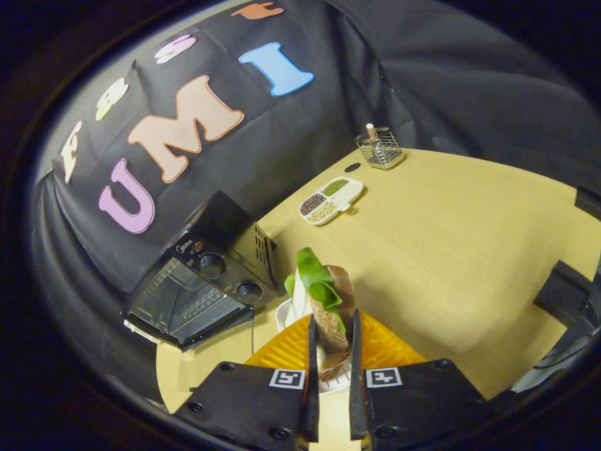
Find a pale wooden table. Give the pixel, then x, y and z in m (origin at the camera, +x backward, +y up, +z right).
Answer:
(463,237), at (-0.210, -0.017, 0.215)

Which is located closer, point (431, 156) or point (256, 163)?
point (431, 156)

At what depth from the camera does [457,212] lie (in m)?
0.24

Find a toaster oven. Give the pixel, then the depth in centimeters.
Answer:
(206,276), 25.9 centimeters

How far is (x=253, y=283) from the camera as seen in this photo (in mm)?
291

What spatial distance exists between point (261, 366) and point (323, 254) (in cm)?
29.0

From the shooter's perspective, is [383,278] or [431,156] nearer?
[383,278]

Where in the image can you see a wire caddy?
[380, 148]

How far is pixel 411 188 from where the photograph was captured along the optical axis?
1.124 ft

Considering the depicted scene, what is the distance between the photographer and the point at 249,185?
2.306 ft

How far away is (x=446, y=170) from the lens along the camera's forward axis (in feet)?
1.04

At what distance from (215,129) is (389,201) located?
2.007 feet

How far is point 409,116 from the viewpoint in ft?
2.27

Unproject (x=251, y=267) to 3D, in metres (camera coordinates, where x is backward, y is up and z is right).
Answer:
(-0.294, -0.069, -0.073)

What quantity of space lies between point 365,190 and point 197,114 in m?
0.63

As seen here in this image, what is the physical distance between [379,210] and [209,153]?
59.3cm

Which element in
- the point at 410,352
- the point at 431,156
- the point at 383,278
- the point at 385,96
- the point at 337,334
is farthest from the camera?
the point at 385,96

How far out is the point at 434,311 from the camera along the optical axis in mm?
174

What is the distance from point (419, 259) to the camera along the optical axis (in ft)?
0.77

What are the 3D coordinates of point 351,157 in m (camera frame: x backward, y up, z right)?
(-0.665, 0.274, 0.169)
